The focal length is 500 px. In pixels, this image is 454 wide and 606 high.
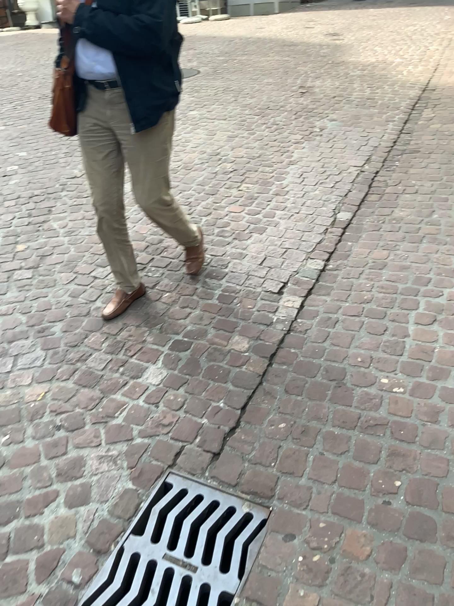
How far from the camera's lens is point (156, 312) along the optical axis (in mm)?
2361

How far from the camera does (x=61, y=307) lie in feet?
7.99

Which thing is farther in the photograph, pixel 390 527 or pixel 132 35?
pixel 132 35

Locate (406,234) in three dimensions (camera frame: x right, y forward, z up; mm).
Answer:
(1001, 2783, 343)

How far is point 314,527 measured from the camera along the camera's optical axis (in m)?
1.44

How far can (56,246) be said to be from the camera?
297 centimetres

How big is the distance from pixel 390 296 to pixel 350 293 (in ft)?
0.60

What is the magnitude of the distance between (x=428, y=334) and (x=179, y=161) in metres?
2.56

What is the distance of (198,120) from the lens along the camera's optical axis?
15.8 ft

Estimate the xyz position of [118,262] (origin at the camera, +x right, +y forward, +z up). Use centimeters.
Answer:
(-51, 237, 16)

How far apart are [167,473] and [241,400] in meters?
0.39

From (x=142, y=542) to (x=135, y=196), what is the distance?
1.38 metres

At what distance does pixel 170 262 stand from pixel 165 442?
3.87 ft

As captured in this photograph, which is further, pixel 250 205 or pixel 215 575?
pixel 250 205

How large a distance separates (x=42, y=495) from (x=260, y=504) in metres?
0.69

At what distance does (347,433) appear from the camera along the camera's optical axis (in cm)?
170

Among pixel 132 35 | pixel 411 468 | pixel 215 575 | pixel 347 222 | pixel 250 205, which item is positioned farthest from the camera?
pixel 250 205

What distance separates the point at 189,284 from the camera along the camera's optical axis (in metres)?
2.53

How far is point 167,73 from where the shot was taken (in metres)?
1.94

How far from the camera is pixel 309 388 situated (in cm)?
190

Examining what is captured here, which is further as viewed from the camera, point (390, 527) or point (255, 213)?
point (255, 213)

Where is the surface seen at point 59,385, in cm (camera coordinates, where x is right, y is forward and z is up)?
(-66, 200, -36)

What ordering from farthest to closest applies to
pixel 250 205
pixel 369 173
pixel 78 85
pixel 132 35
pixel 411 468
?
pixel 369 173 → pixel 250 205 → pixel 78 85 → pixel 132 35 → pixel 411 468
